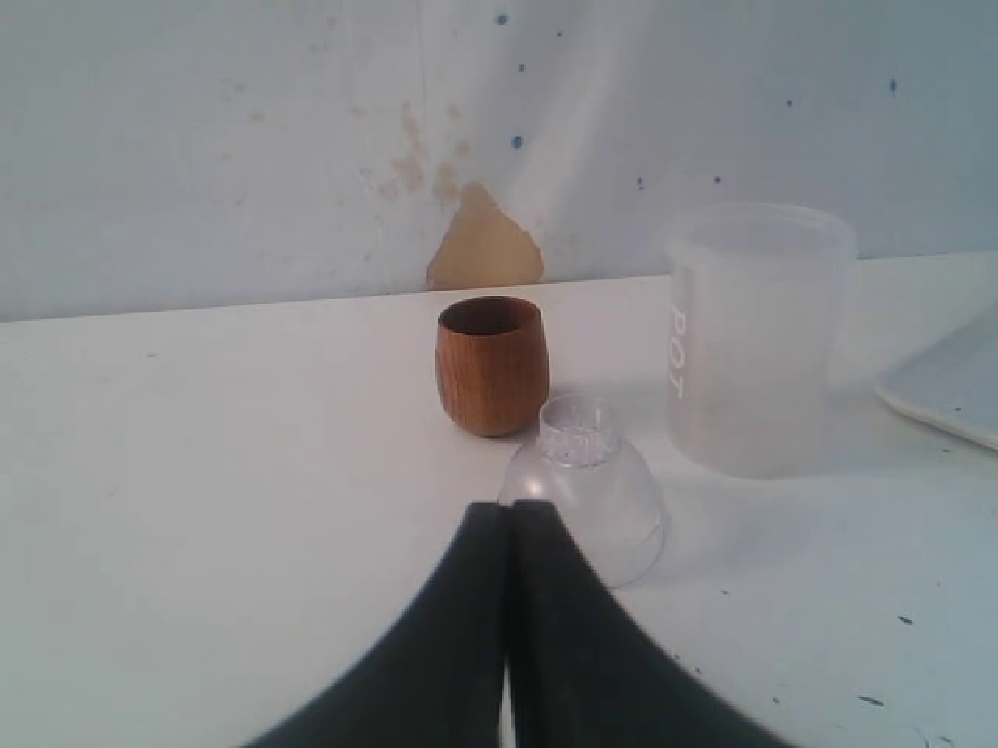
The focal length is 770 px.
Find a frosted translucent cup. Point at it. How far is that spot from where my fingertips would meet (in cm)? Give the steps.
Where the fingertips would meet: pixel (507, 544), depth: about 12.0 cm
Frosted translucent cup: pixel (760, 268), depth: about 39.3 cm
Forward = object depth - fingertip depth = 39.3 - 12.0 = 27.3 cm
Right of the fingertips: about 13.3 cm
Down from the fingertips: about -6.8 cm
Distance = sqrt(forward^2 + right^2 + down^2) = sqrt(27.3^2 + 13.3^2 + (-6.8)^2) = 31.1 cm
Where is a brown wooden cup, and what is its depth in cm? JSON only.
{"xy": [493, 381], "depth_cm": 47.6}
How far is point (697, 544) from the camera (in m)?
0.404
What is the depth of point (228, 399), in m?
0.576
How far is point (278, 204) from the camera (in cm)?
71.3
